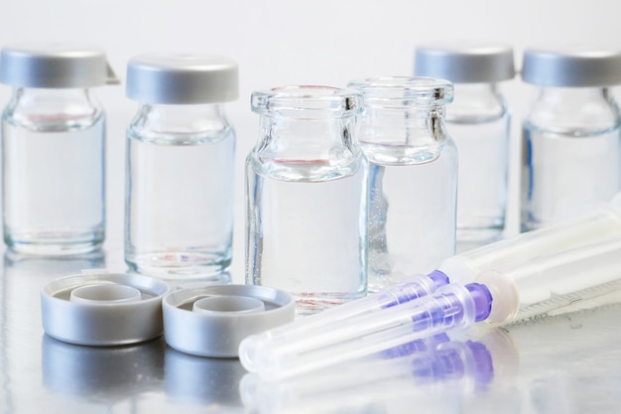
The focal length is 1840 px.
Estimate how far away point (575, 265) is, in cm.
33.0
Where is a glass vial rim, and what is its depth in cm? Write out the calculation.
Pixel: (307, 100)
Edges: (251, 99), (361, 101)
Span in the image = √((361 − 251)² + (101 − 99)²) = 110 px
Real span ≈ 1.9 cm
Distance from the camera = focal length × real span ÷ span in the image = 1840 × 1.9 ÷ 110 = 31.8 cm
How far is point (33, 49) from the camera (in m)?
0.36
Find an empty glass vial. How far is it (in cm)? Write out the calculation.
Pixel: (308, 198)
Edges: (304, 86), (311, 311)
Span in the image = √((311 − 304)² + (311 − 86)²) = 225 px
Real span ≈ 4.0 cm
Distance from the camera = focal length × real span ÷ span in the image = 1840 × 4.0 ÷ 225 = 32.7 cm
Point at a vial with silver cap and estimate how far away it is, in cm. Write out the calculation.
Pixel: (181, 167)
Edges: (177, 278), (183, 56)
Span in the image = √((183 − 177)² + (278 − 56)²) = 222 px
Real span ≈ 4.4 cm
Distance from the camera = focal length × real span ÷ span in the image = 1840 × 4.4 ÷ 222 = 36.5 cm
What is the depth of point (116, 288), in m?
0.32
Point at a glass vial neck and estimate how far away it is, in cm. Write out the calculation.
Pixel: (307, 132)
Edges: (261, 131), (351, 134)
Span in the image = √((351 − 261)² + (134 − 131)²) = 90 px
Real span ≈ 1.6 cm
Distance from the camera = focal length × real span ÷ span in the image = 1840 × 1.6 ÷ 90 = 32.7 cm
